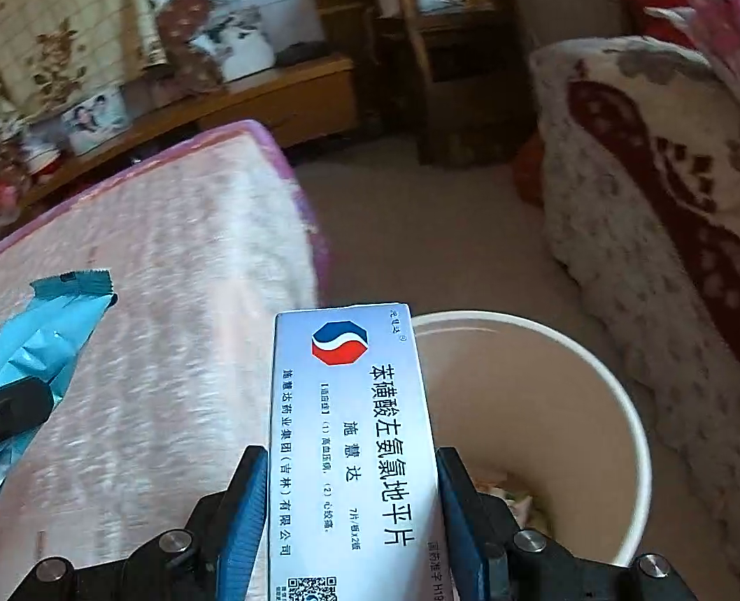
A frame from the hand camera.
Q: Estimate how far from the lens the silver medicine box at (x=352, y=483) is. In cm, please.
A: around 10.1 cm
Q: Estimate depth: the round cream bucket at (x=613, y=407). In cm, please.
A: around 27.2 cm
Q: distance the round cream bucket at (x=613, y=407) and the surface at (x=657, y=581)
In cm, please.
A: around 25.2 cm
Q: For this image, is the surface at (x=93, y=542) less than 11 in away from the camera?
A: yes
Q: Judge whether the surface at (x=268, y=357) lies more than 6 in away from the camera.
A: yes
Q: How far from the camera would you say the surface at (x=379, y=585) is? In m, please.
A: around 0.081 m
